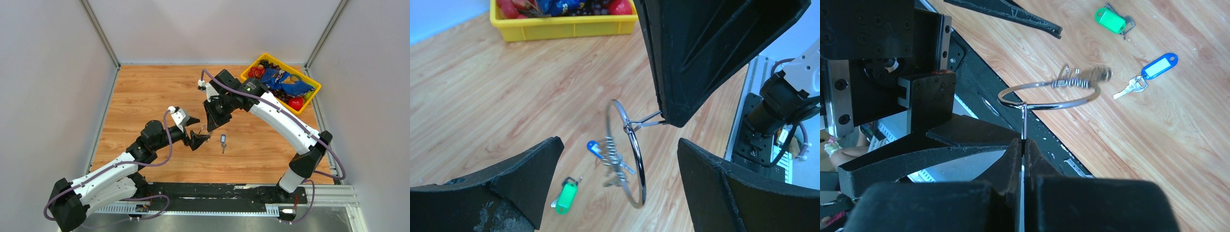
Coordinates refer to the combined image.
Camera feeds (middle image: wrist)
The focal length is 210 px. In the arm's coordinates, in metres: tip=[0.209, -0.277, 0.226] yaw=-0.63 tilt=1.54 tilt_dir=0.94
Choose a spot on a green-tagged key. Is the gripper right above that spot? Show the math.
Green-tagged key: pixel (566, 198)
Spot straight below the gripper: (601, 214)
Error right in the picture: about -0.058 m
Error up in the picture: about 0.020 m
Picture right, in the arm's axes = (cos(yaw), sin(yaw)) = (cos(-0.63), sin(-0.63)) = (0.808, -0.589)
Picture up, in the arm's axes = (-sin(yaw), cos(yaw)) = (0.589, 0.808)
Move = error right * picture right + error up * picture up = -0.058 * (0.808, -0.589) + 0.020 * (0.589, 0.808) = (-0.035, 0.050) m
Goal = tip + move = (0.209, -0.277) + (-0.035, 0.050) = (0.174, -0.227) m
Distance to move = sqrt((-0.035)^2 + 0.050^2) = 0.061 m
Lined up (within 0.02 m)? 0.061 >= 0.02, so no
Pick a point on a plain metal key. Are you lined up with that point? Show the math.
Plain metal key: pixel (618, 166)
Spot straight below the gripper: (601, 214)
Error right in the picture: about 0.023 m
Error up in the picture: about 0.076 m
Picture right, in the arm's axes = (cos(yaw), sin(yaw)) = (cos(-0.63), sin(-0.63)) = (0.808, -0.589)
Picture up, in the arm's axes = (-sin(yaw), cos(yaw)) = (0.589, 0.808)
Move = error right * picture right + error up * picture up = 0.023 * (0.808, -0.589) + 0.076 * (0.589, 0.808) = (0.063, 0.048) m
Goal = tip + move = (0.209, -0.277) + (0.063, 0.048) = (0.272, -0.229) m
Distance to move = sqrt(0.063^2 + 0.048^2) = 0.079 m
Lined up (within 0.02 m)? 0.079 >= 0.02, so no
